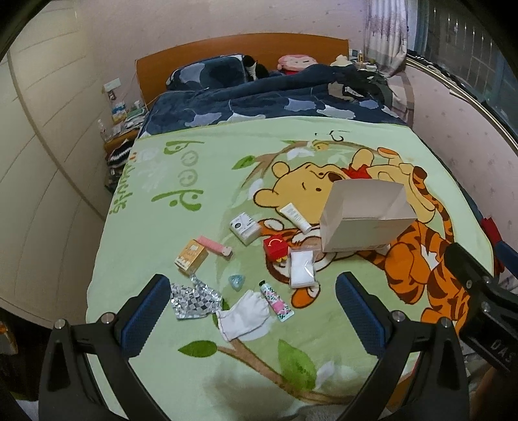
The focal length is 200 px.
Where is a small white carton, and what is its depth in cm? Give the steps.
Location: (245, 229)
Endpoints: (236, 217), (255, 239)
Apparent span = sqrt((255 - 236)^2 + (239 - 217)^2) = 29 px
True span: about 8.1 cm
Distance from the camera = focal length * true span / apparent span = 200 * 8.1 / 29 = 55.9 cm
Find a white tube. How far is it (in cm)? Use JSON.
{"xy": [296, 217], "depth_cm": 55.1}
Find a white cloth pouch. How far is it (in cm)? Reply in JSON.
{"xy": [245, 315], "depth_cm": 40.6}
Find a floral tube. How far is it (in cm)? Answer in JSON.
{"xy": [277, 301], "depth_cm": 43.7}
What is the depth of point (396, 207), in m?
0.419
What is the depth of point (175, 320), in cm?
42.3
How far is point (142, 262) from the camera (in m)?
0.511
